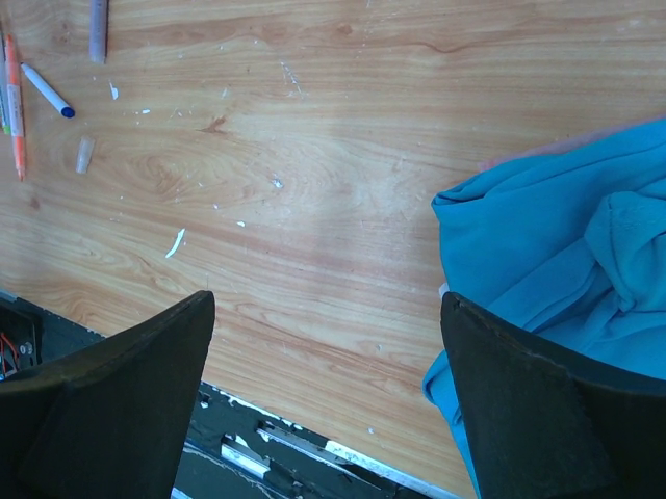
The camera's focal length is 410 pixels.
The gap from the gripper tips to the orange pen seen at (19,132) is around 16.4 in.
